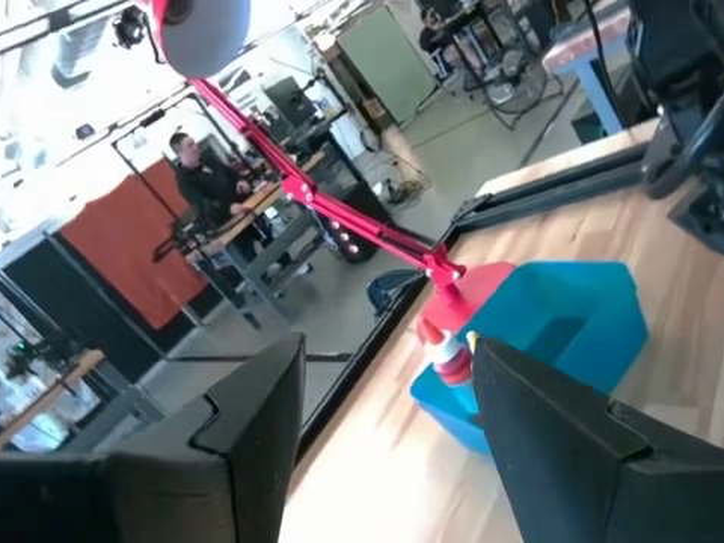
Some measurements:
Query: What's farther from the viewpoint: pixel (201,483) or pixel (168,308)?
Result: pixel (168,308)
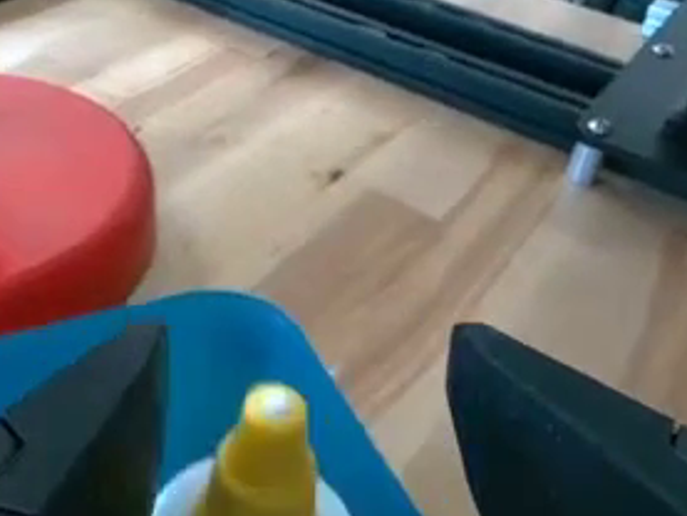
Query: What's farther from the viewpoint: pixel (159,380) or pixel (179,442)?
Result: pixel (179,442)
